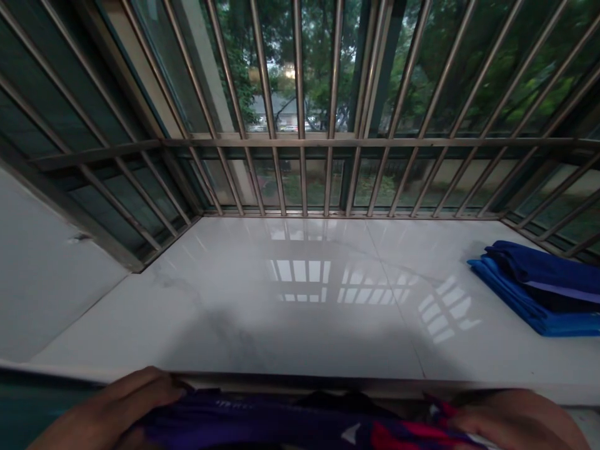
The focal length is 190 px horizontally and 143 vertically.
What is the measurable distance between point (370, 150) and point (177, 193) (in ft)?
2.674

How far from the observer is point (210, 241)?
3.555 ft

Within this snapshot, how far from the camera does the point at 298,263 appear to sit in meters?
1.297

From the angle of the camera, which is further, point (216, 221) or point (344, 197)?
point (216, 221)

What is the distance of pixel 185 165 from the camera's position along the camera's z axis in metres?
0.846

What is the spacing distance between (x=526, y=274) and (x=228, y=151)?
1023 mm

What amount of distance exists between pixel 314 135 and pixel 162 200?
25.52 inches

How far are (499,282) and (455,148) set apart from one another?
61.6cm

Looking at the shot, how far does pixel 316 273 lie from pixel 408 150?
108.9 cm

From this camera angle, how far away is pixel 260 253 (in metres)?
1.213

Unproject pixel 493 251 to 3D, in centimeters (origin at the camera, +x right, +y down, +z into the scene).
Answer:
(62.5, 11.3, 59.0)

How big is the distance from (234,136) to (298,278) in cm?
120.4

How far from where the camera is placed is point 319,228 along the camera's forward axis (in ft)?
3.304

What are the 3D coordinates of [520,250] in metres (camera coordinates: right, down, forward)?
(0.609, 0.095, 0.499)

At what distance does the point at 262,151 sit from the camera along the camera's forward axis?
2.429 ft

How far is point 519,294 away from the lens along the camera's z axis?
467 millimetres

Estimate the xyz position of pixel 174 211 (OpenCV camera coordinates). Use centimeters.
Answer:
(-51.4, -7.3, 83.6)

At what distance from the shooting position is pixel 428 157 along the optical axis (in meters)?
0.672

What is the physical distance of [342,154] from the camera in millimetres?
709
